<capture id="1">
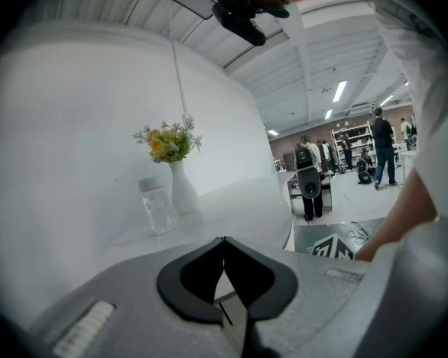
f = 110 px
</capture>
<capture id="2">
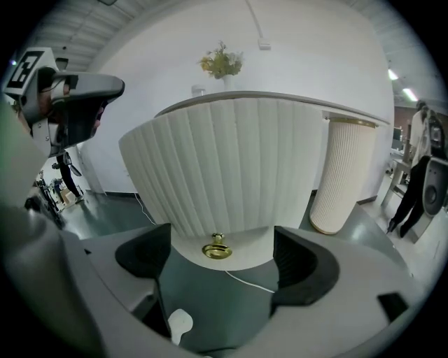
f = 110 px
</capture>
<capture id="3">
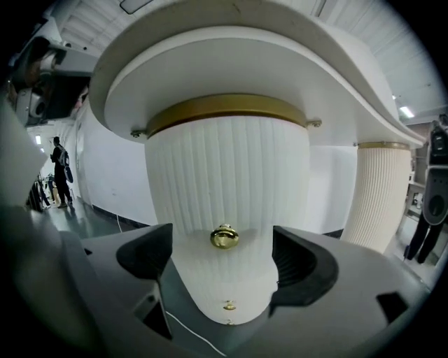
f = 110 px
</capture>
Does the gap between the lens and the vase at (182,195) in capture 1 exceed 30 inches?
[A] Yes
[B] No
B
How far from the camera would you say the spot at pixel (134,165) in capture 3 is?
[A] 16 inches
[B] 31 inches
B
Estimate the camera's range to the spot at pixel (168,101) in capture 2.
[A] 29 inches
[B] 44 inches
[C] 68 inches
A
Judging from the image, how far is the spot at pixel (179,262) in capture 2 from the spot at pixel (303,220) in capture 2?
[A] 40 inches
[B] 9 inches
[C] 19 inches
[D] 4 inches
A
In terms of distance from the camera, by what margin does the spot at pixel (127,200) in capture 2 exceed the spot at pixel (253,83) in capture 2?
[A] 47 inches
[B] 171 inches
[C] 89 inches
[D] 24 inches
D
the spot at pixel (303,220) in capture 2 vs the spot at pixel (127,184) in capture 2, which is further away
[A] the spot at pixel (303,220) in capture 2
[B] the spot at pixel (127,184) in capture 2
B
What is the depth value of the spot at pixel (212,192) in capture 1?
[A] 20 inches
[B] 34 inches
B
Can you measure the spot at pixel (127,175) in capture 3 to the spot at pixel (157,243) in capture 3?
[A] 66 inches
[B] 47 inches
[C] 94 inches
B
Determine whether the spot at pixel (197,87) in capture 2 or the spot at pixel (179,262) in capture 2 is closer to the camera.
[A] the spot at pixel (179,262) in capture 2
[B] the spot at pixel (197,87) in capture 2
B
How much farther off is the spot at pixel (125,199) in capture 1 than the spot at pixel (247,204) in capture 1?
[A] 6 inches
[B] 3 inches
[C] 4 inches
C
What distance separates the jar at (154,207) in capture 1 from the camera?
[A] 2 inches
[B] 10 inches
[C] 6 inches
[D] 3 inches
B
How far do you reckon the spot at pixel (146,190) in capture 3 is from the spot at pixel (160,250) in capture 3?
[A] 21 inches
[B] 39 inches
B
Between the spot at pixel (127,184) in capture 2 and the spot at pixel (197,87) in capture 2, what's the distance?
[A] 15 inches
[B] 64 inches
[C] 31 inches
B
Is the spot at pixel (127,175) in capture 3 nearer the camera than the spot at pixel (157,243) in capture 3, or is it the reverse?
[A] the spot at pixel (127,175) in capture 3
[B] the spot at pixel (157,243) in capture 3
B
